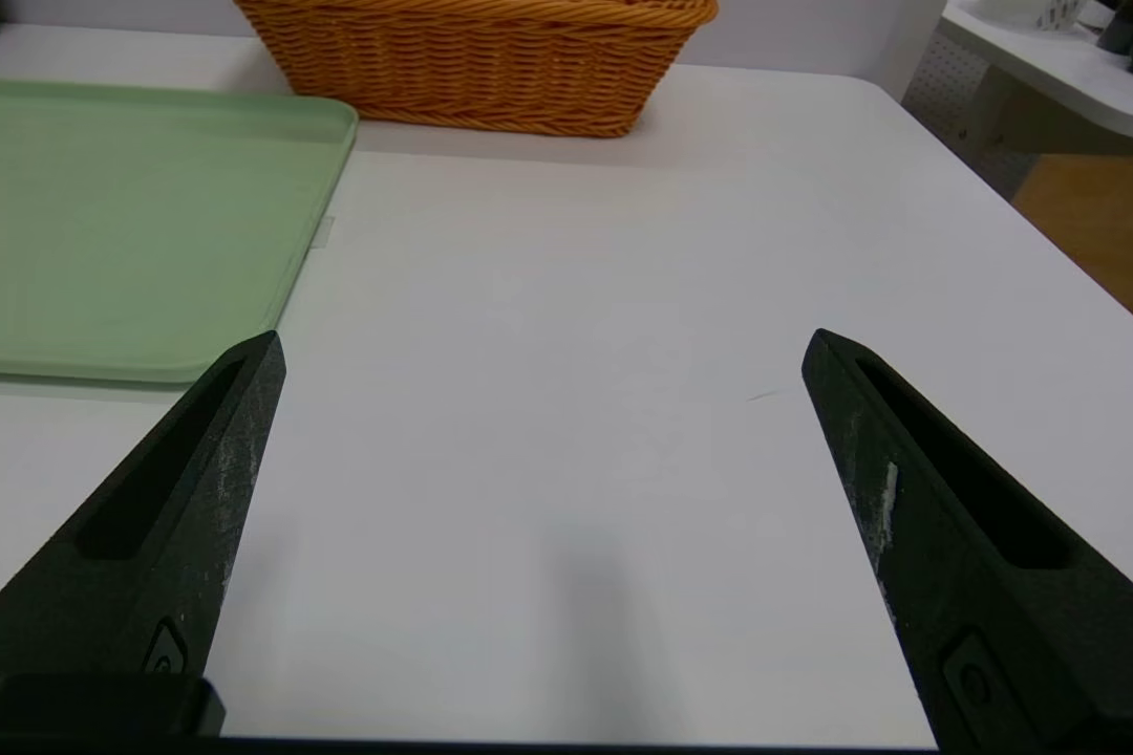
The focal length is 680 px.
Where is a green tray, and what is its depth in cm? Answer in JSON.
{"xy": [60, 227], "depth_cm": 33.0}
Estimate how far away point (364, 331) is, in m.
0.29
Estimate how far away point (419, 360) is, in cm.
27.6
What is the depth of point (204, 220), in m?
0.34
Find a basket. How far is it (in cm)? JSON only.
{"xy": [544, 66], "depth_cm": 40.1}
